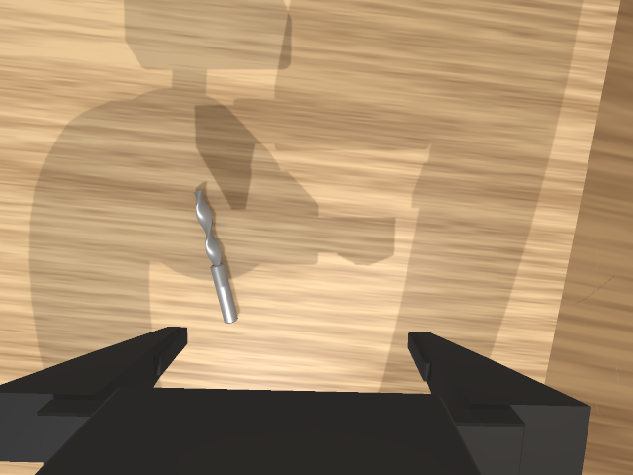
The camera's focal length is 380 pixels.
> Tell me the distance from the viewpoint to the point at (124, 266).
~21.6 centimetres
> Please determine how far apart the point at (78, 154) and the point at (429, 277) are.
~20.7 centimetres
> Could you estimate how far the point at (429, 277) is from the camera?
~21.7 centimetres
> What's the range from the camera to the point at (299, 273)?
~21.7 centimetres
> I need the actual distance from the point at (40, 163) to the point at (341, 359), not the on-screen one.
~20.2 centimetres
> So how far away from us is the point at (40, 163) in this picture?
~20.7 centimetres
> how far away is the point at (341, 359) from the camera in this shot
~22.4 centimetres
